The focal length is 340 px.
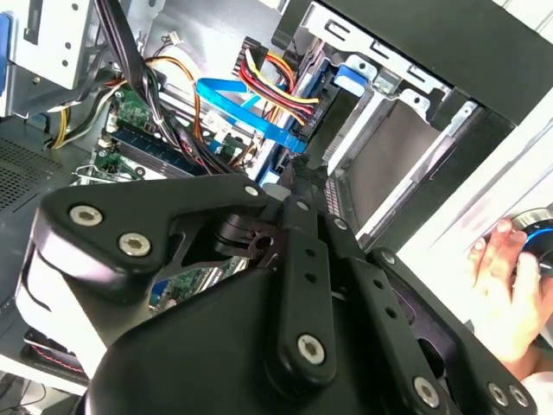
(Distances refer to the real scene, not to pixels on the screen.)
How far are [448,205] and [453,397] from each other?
1.148 feet

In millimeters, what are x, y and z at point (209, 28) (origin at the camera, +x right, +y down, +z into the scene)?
(-60, -164, 315)

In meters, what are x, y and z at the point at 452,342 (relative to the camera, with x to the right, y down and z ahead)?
(0.048, 0.037, 0.093)

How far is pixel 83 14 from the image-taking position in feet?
0.563

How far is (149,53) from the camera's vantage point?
1.055ft

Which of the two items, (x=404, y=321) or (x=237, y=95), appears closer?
(x=404, y=321)

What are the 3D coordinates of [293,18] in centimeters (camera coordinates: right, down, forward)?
(0.9, -8.8, 15.9)

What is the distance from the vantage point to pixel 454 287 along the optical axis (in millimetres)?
459

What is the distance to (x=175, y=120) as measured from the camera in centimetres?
29.3

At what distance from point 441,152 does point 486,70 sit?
0.045m

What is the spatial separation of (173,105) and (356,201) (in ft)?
0.683

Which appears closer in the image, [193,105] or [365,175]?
[365,175]

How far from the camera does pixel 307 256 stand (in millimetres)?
90

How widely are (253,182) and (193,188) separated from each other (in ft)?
0.085

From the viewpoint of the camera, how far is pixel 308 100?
18.9 centimetres

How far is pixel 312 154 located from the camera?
21.2 cm

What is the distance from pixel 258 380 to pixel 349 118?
0.544 ft

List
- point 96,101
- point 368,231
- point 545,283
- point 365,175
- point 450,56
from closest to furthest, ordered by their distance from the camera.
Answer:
point 450,56 < point 368,231 < point 365,175 < point 96,101 < point 545,283

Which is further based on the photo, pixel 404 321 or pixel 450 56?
pixel 450 56

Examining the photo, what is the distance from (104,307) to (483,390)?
0.085 metres

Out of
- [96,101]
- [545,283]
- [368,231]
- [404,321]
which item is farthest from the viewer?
[545,283]

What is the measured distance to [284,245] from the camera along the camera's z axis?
3.63 inches

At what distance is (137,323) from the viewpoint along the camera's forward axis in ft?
0.224
